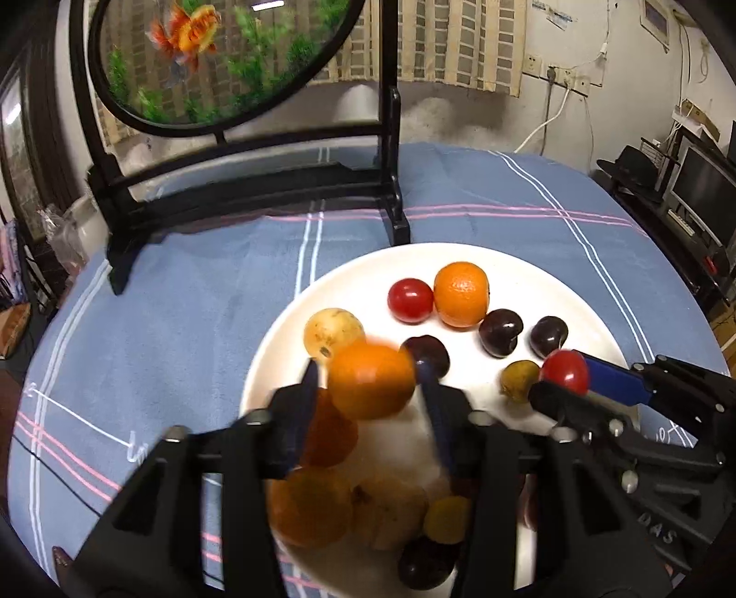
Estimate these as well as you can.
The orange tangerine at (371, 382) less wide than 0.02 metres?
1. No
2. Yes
1.
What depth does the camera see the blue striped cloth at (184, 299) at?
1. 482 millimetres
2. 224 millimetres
2.
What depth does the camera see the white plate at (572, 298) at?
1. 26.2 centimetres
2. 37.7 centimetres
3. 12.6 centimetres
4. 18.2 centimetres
4.
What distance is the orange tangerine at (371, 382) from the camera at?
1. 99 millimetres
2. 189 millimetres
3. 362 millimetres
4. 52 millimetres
1.
